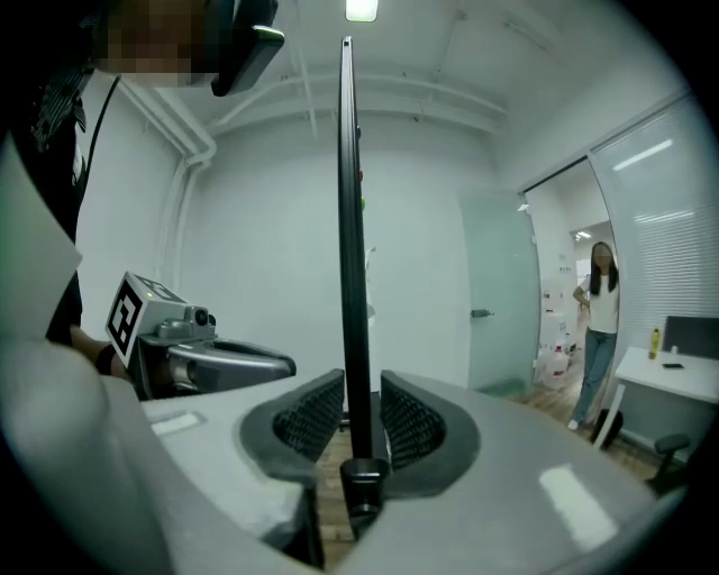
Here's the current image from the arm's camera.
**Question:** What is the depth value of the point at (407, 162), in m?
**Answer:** 1.596 m.

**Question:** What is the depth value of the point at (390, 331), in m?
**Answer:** 1.528 m.

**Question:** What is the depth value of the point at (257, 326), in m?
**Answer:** 1.464 m.

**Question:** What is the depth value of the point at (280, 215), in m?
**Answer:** 1.501 m.

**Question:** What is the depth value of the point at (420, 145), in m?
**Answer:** 1.611 m.

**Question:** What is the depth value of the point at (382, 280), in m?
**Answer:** 1.540 m.

